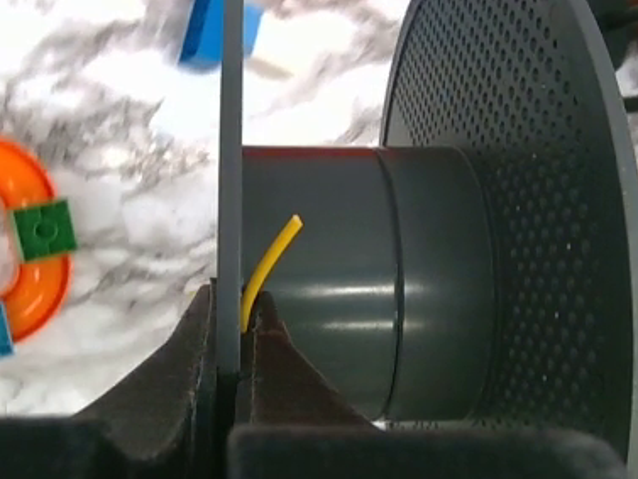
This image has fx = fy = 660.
farther of the point at 599,278 and the point at 425,139 - The point at 425,139
more remote of the point at 149,332 and the point at 351,378 - The point at 149,332
camera-to-point at 420,183 distance - 6.6 inches
Distance (the point at 66,422, the point at 149,332) - 16.6 inches
depth reading for the point at 146,63 - 17.1 inches
the point at 66,422 distance to camera - 1.5 inches
